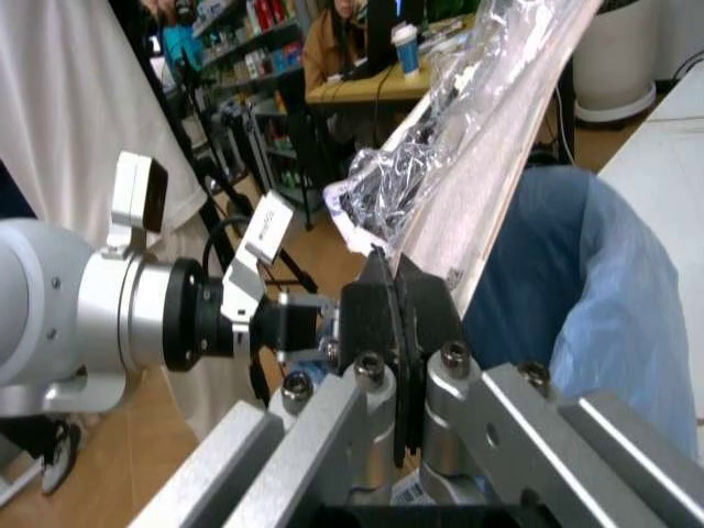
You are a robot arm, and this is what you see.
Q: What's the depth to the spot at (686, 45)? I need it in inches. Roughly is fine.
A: Approx. 77 inches.
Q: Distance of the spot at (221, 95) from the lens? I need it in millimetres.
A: Approx. 3511 millimetres.
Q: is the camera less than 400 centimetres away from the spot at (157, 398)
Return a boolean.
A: True
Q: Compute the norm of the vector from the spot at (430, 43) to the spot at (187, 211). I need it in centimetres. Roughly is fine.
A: Approx. 125 centimetres.
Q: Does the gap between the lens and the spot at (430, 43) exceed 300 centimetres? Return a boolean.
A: False
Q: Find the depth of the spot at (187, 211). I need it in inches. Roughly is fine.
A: Approx. 27 inches.
